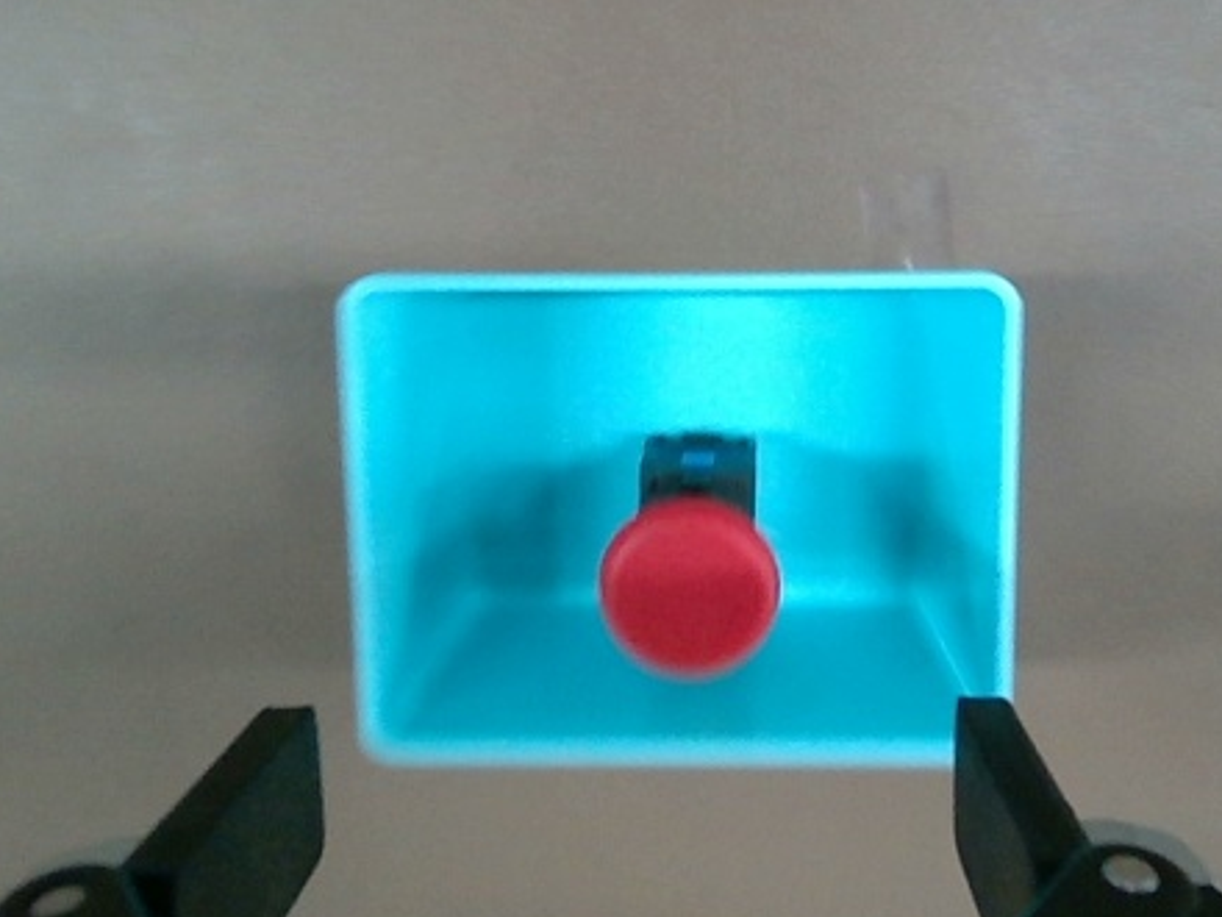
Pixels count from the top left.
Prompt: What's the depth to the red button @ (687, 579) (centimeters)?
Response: About 21.7 centimeters

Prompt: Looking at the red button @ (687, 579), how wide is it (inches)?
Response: About 1.4 inches

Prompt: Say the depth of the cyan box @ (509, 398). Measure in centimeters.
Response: About 29.8 centimeters

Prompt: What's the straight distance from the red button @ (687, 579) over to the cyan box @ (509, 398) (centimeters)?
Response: About 10.0 centimeters

